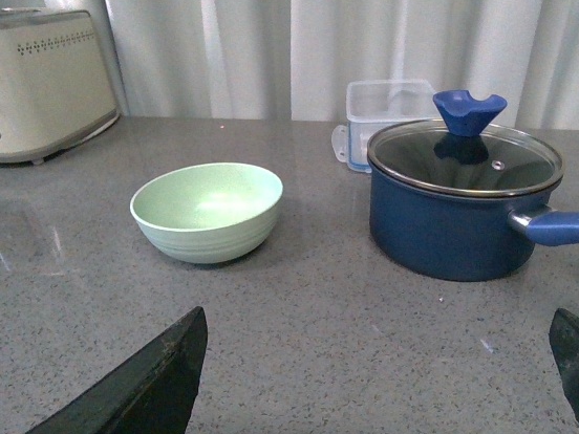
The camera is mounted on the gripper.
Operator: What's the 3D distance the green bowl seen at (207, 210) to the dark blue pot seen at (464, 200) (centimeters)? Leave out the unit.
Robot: 26.2
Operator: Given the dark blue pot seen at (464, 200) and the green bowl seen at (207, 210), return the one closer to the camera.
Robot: dark blue pot
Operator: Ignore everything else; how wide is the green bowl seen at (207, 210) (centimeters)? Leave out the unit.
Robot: 12.4
